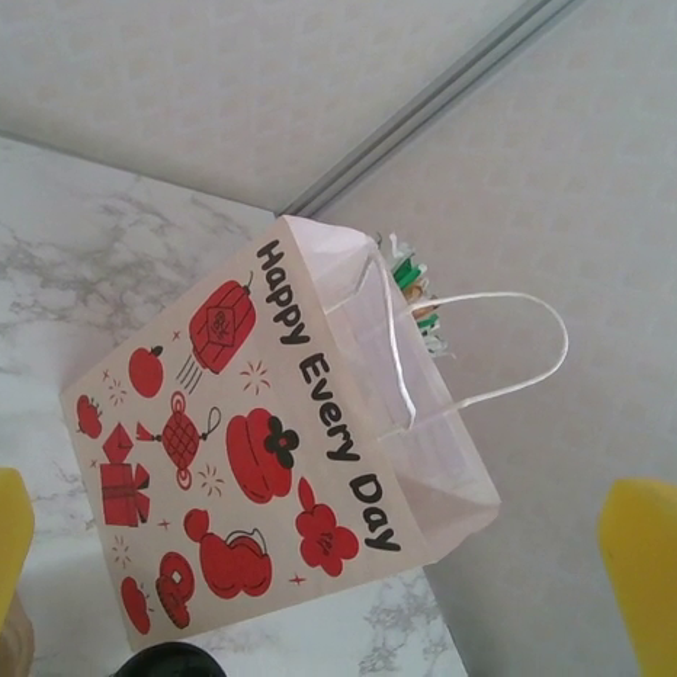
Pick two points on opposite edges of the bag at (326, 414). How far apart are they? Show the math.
True span ≈ 20.6 cm
Edges: (270, 229), (376, 578)
Span in the image = √((376 − 270)² + (578 − 229)²) = 365 px
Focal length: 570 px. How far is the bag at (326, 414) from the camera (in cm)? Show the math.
Depth = focal length × true span / span in the image = 570 × 20.6 / 365 = 32.2 cm
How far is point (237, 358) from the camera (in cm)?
35.5
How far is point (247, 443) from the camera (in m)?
0.349
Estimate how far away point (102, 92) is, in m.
0.594
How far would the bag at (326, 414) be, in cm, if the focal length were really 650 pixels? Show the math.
Depth = focal length × true span / span in the image = 650 × 20.6 / 365 = 36.7 cm
